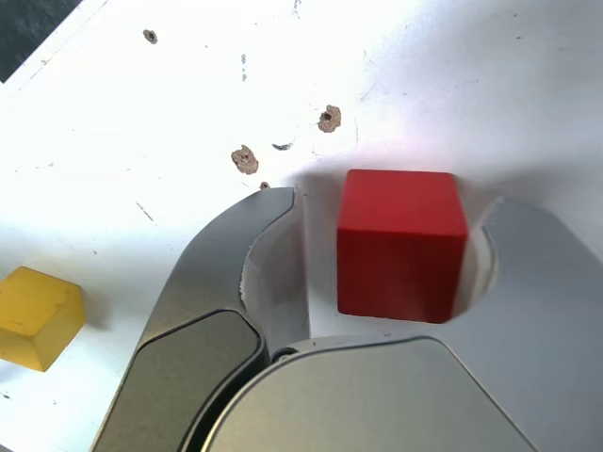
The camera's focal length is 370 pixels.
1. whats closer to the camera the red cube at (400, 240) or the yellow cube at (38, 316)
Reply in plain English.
It's the red cube.
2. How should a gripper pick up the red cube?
It should close its fingers evenly on two opposite flat sides of the cube and then lift it straight up.
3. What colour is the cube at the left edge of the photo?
The cube at the left edge is yellow.
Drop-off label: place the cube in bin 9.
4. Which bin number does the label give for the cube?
The label says the cube goes in bin 9.
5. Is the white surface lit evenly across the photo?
No, some areas of the surface are very bright while others are in soft shadow.
